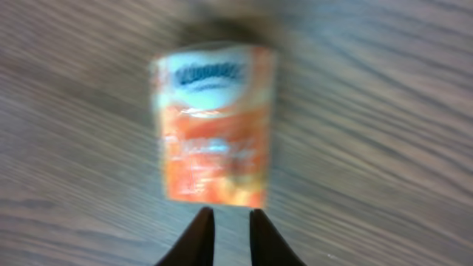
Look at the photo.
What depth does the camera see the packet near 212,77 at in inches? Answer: 3.4
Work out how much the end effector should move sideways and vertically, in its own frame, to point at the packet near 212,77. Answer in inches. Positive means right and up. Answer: -0.3, 2.1
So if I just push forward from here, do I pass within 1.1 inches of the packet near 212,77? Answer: No.
